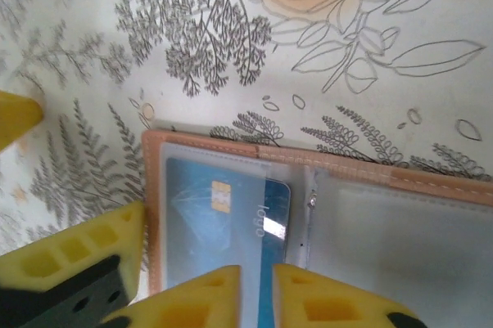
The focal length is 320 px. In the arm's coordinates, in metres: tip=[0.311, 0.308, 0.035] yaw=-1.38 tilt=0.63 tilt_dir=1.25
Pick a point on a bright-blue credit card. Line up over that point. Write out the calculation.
Bright-blue credit card: pixel (227, 215)
Going straight down, the gripper lands at: (292, 250)
Gap right in the picture ≈ -0.027 m
Gap up in the picture ≈ 0.009 m
Picture right, in the arm's axes = (cos(yaw), sin(yaw)) = (cos(-1.38), sin(-1.38)) = (0.190, -0.982)
Picture up, in the arm's axes = (-sin(yaw), cos(yaw)) = (0.982, 0.190)
Move = gap right × picture right + gap up × picture up = -0.027 × (0.190, -0.982) + 0.009 × (0.982, 0.190) = (0.004, 0.028) m
Target = tip + move = (0.311, 0.308) + (0.004, 0.028) = (0.315, 0.336) m
Distance to move = √(0.004² + 0.028²) = 0.028 m
Already lined up (within 0.02 m)? 0.028 ≥ 0.02, so no
